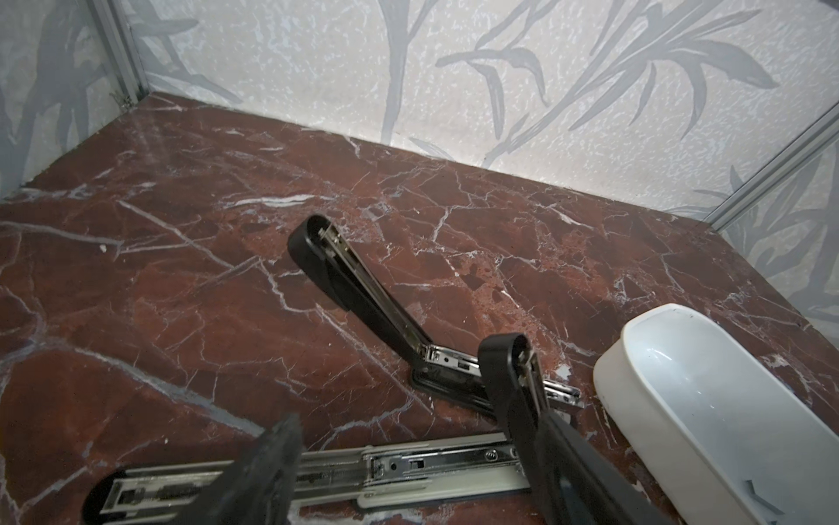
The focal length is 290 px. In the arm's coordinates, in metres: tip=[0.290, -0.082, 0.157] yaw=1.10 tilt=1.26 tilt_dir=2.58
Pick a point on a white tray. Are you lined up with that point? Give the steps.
White tray: pixel (723, 434)
Where the gripper would land if lowered vertically: (356, 505)
Error right in the picture: about 0.378 m
Error up in the picture: about 0.064 m
Picture right, in the arm's axes = (cos(yaw), sin(yaw)) = (cos(1.10), sin(1.10)) = (0.454, 0.891)
Picture up, in the arm's axes = (-sin(yaw), cos(yaw)) = (-0.891, 0.454)
Move = error right * picture right + error up * picture up = 0.378 * (0.454, 0.891) + 0.064 * (-0.891, 0.454) = (0.115, 0.366) m
New position = tip + move = (0.290, -0.082) + (0.115, 0.366) = (0.405, 0.284) m
Length of the move = sqrt(0.115^2 + 0.366^2) = 0.384 m
Lined up (within 0.02 m)? 0.384 >= 0.02, so no
